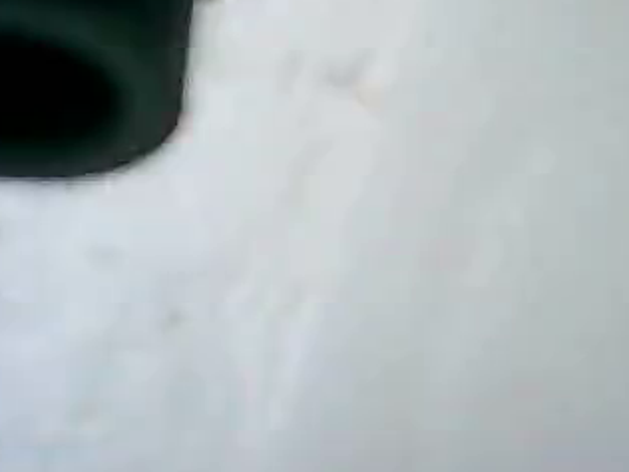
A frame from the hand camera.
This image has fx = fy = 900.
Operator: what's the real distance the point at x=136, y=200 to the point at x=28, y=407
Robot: About 60 millimetres.
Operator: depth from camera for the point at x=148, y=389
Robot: About 233 millimetres.
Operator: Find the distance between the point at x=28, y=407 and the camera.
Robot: About 236 millimetres.
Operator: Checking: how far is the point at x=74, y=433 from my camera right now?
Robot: About 236 millimetres.
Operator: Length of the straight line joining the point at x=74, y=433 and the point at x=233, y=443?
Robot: About 40 millimetres.
